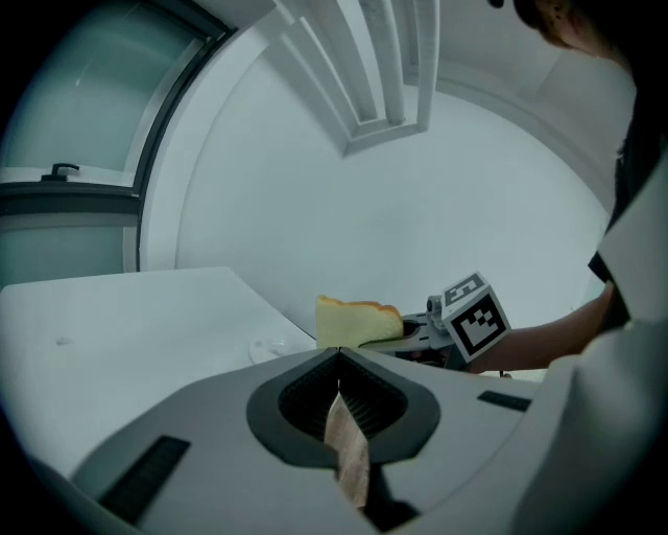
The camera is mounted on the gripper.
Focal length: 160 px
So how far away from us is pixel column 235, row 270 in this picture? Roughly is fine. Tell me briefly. Approximately 0.75 meters.
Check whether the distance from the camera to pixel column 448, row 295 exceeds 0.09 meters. yep
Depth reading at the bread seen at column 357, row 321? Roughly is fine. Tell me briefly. Depth: 0.22 meters.
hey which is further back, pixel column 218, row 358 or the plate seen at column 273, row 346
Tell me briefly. Farther: the plate seen at column 273, row 346
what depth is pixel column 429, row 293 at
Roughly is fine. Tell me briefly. Estimated at 0.95 meters.
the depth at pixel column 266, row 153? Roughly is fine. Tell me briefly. Approximately 0.59 meters.
